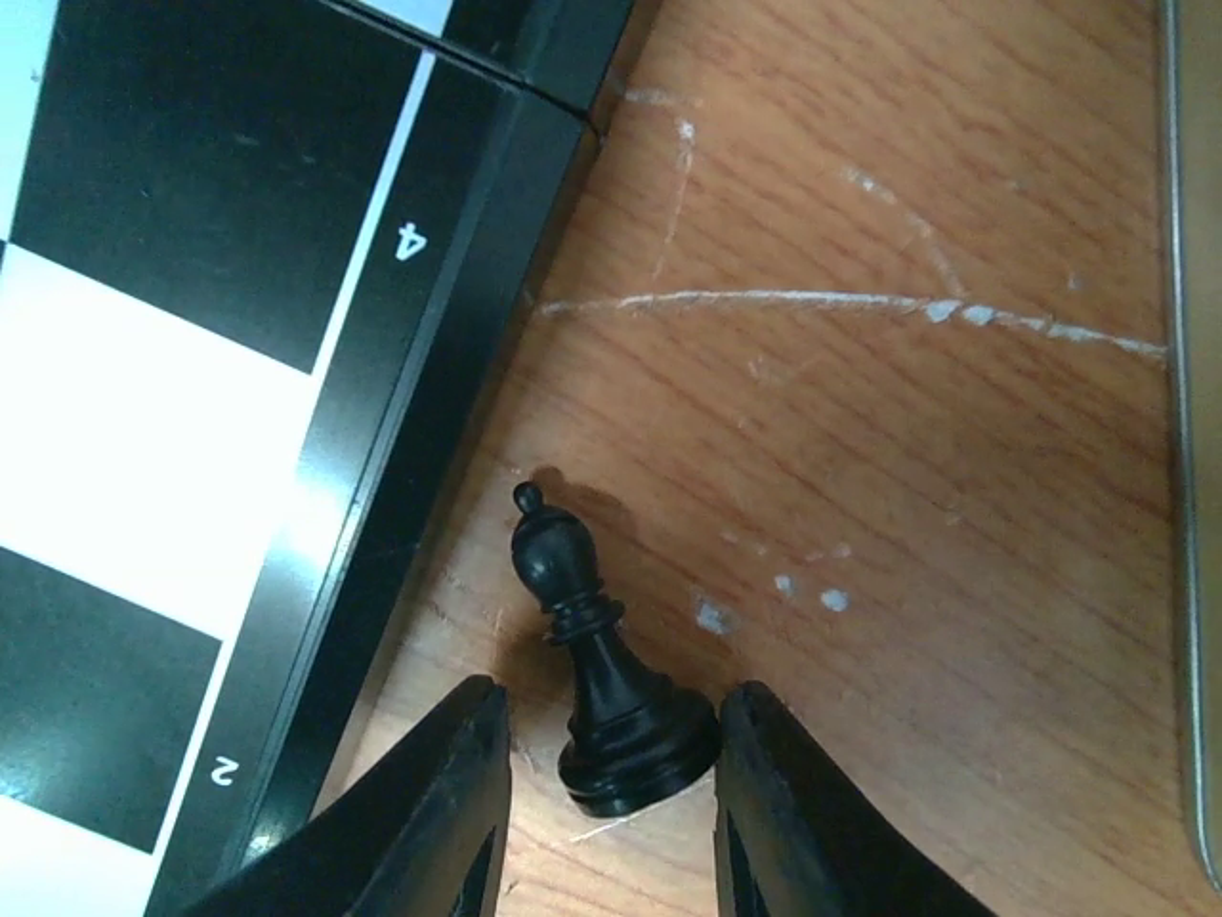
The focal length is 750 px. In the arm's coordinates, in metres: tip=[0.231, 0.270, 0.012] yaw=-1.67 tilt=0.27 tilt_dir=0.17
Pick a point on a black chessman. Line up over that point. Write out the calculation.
Black chessman: at (646, 734)
Going straight down, the gripper lands at: (621, 709)
Error right in the image ≈ 0.003 m
Error up in the image ≈ 0.002 m
Image right, in the arm's axes = (cos(yaw), sin(yaw)) = (cos(-1.67), sin(-1.67)) = (-0.099, -0.995)
Image up, in the arm's axes = (-sin(yaw), cos(yaw)) = (0.995, -0.099)
Move = error right × image right + error up × image up = 0.003 × (-0.099, -0.995) + 0.002 × (0.995, -0.099) = (0.002, -0.003) m
Target = tip + move = (0.231, 0.270) + (0.002, -0.003) = (0.233, 0.267) m
Length of the move = √(0.002² + (-0.003)²) = 0.004 m
Already lined up (within 0.02 m)? 0.004 < 0.02, so yes
